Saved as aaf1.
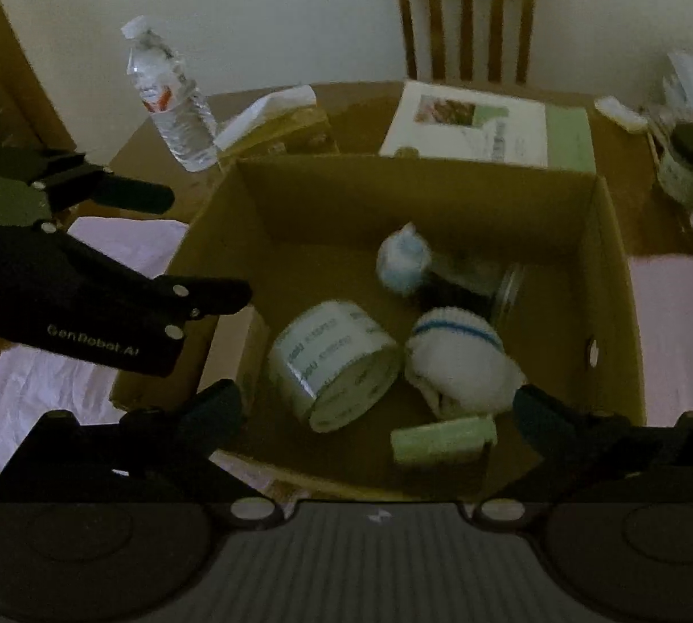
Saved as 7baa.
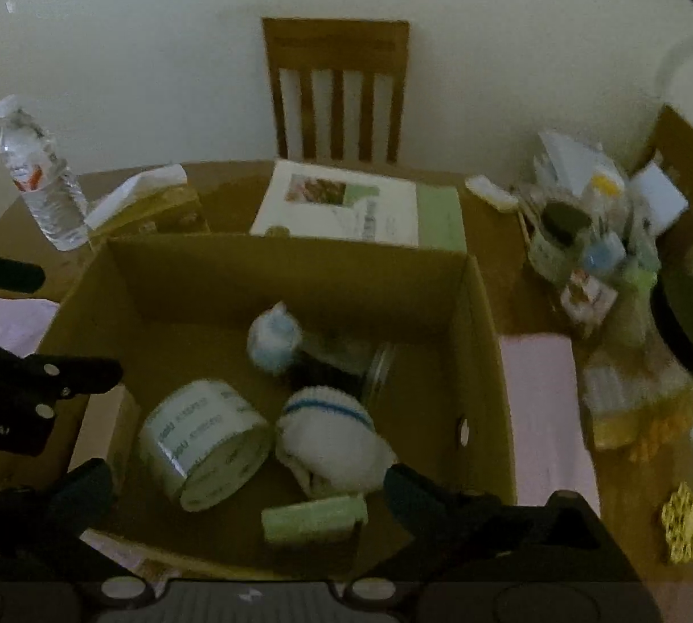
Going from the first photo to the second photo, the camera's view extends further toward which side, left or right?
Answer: right
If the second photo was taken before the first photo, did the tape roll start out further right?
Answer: no
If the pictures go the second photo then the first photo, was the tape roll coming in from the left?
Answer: yes
